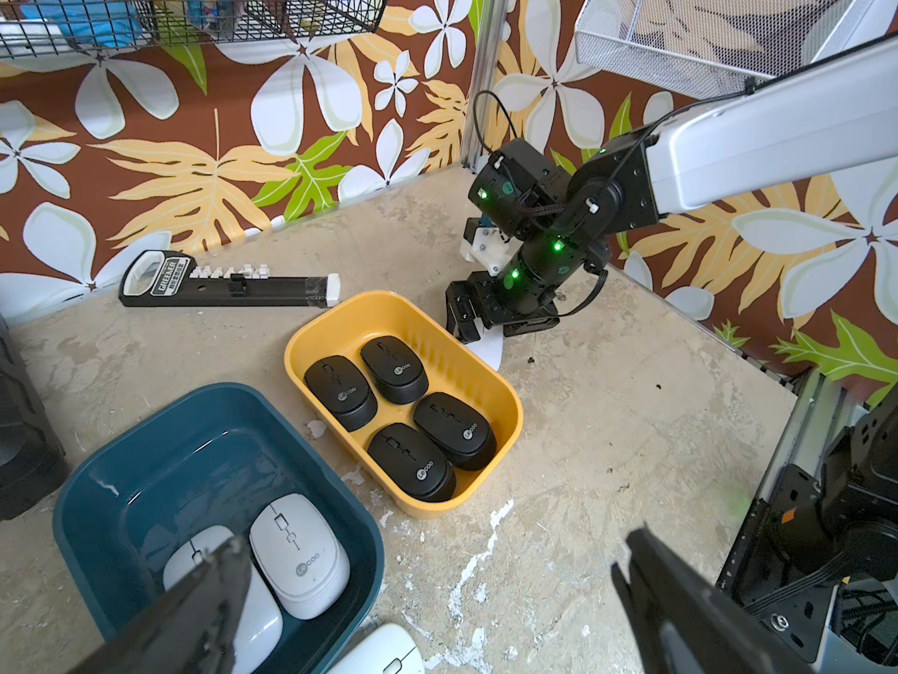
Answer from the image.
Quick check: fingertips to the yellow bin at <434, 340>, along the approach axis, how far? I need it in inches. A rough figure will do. 14 inches
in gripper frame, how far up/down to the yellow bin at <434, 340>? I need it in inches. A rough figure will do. Down by 5 inches
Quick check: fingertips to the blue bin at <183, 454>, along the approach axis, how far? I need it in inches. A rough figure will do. 9 inches
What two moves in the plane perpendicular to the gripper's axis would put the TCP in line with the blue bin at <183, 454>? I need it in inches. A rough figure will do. Left by 10 inches; down by 7 inches
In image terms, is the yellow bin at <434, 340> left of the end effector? Yes
